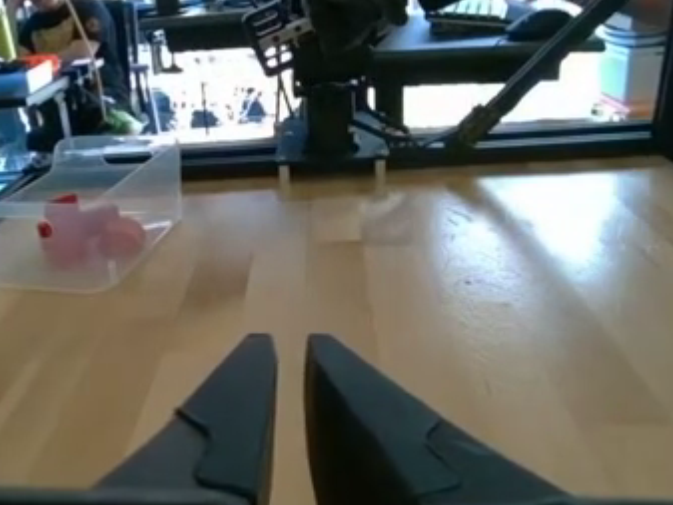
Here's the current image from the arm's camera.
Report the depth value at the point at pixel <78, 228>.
The camera is 48.7 cm from the point at pixel <78, 228>.

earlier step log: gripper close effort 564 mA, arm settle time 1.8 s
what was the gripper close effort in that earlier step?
The gripper close effort was 564 mA.

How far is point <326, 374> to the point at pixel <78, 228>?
45.0 cm

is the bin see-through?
Yes, the bin is clear plastic.

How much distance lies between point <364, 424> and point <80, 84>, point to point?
Just about 257.1 cm.

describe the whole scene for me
Two dark gripper fingers point out over a mostly empty light wood table, with bright glare on the right side. A translucent bin with pinkish-red items sits at the left. Past the table edge there's black mounting hardware, a desk with a keyboard and mouse, and someone seated at the upper left.

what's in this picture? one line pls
A wrist-camera view of dark gripper fingers over a wooden tabletop, with a clear plastic bin holding some reddish-pink items off to the left.

